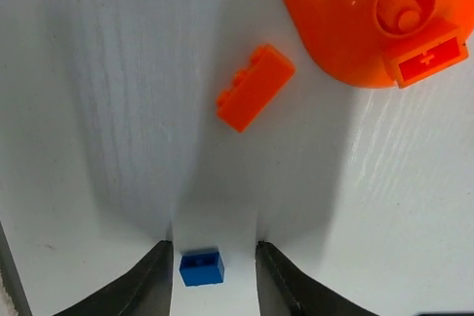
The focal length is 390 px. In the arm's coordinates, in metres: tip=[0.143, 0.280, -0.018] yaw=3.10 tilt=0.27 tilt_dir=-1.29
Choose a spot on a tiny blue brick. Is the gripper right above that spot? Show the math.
Tiny blue brick: at (201, 267)
Going straight down, the gripper lands at: (213, 247)
Error right in the picture ≈ -0.004 m
Error up in the picture ≈ -0.006 m
Picture right, in the arm's axes = (cos(yaw), sin(yaw)) = (cos(3.10), sin(3.10)) = (-0.999, 0.042)
Picture up, in the arm's axes = (-sin(yaw), cos(yaw)) = (-0.042, -0.999)
Move = error right * picture right + error up * picture up = -0.004 * (-0.999, 0.042) + (-0.006) * (-0.042, -0.999) = (0.004, 0.006) m
New position = tip + move = (0.143, 0.280) + (0.004, 0.006) = (0.147, 0.286) m
Distance to move = sqrt(0.004^2 + 0.006^2) = 0.007 m
Lined up (within 0.02 m)? 0.007 < 0.02, so yes
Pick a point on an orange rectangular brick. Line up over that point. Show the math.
Orange rectangular brick: at (257, 82)
Going straight down, the gripper lands at: (213, 247)
Error right in the picture ≈ 0.013 m
Error up in the picture ≈ 0.067 m
Picture right, in the arm's axes = (cos(yaw), sin(yaw)) = (cos(3.10), sin(3.10)) = (-0.999, 0.042)
Picture up, in the arm's axes = (-sin(yaw), cos(yaw)) = (-0.042, -0.999)
Move = error right * picture right + error up * picture up = 0.013 * (-0.999, 0.042) + 0.067 * (-0.042, -0.999) = (-0.016, -0.066) m
New position = tip + move = (0.143, 0.280) + (-0.016, -0.066) = (0.127, 0.214) m
Distance to move = sqrt((-0.016)^2 + (-0.066)^2) = 0.068 m
Lined up before the move (within 0.02 m)? 0.068 >= 0.02, so no
